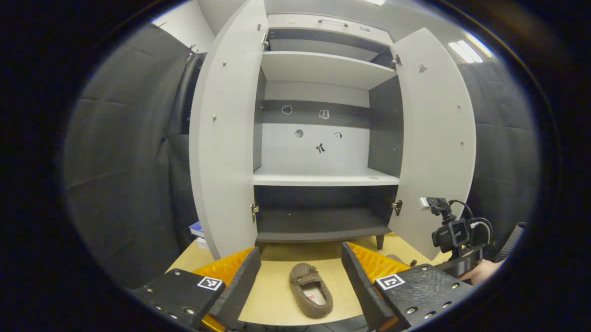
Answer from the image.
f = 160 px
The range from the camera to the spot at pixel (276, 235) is 0.411 m.
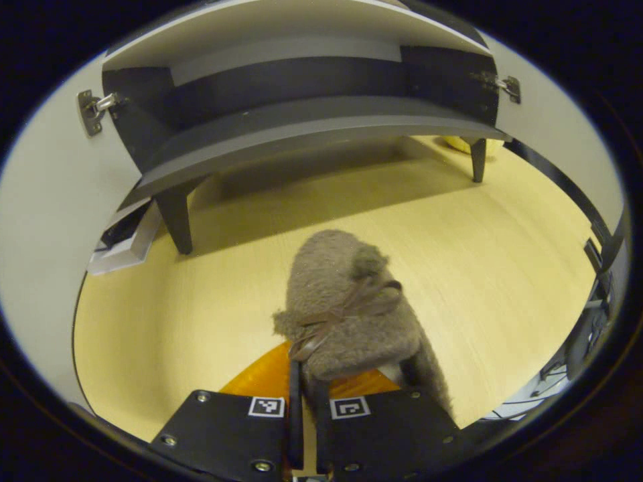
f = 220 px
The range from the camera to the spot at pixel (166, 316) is 0.152 m.
